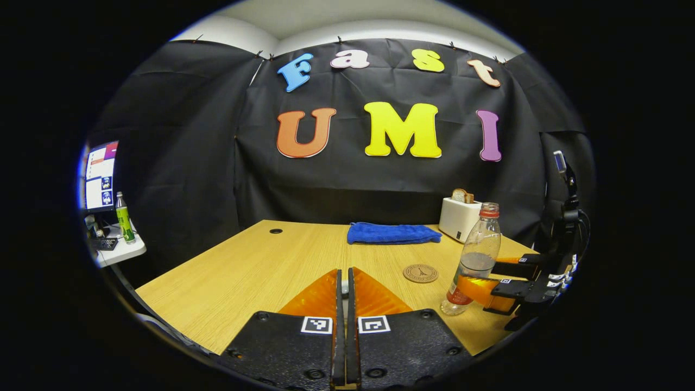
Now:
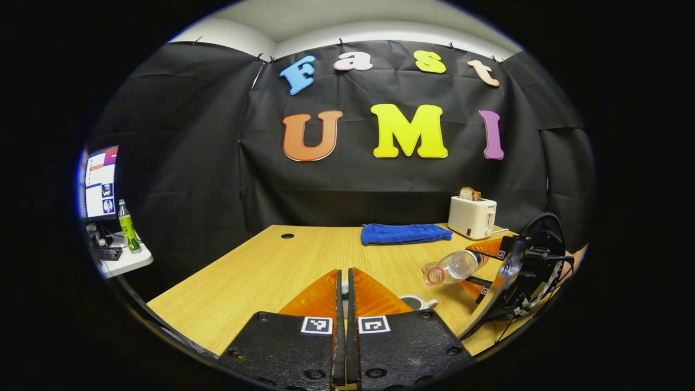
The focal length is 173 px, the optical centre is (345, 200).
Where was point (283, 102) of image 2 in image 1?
[279, 99]
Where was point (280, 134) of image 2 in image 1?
[274, 130]
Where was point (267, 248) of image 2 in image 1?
[255, 242]
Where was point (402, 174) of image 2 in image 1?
[393, 173]
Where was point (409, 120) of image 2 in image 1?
[403, 119]
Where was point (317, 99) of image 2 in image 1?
[312, 96]
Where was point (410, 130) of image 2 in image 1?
[403, 129]
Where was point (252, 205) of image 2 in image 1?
[245, 199]
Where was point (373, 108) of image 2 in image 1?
[367, 106]
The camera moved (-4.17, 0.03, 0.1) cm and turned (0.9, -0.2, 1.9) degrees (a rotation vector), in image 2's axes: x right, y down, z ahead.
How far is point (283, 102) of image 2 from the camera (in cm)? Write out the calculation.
In image 1: (279, 99)
Lens distortion: too large to triangulate
Depth by eye ≈ 75.8 cm
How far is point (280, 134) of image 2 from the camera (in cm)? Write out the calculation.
In image 1: (274, 130)
Lens distortion: too large to triangulate
Depth by eye ≈ 76.3 cm
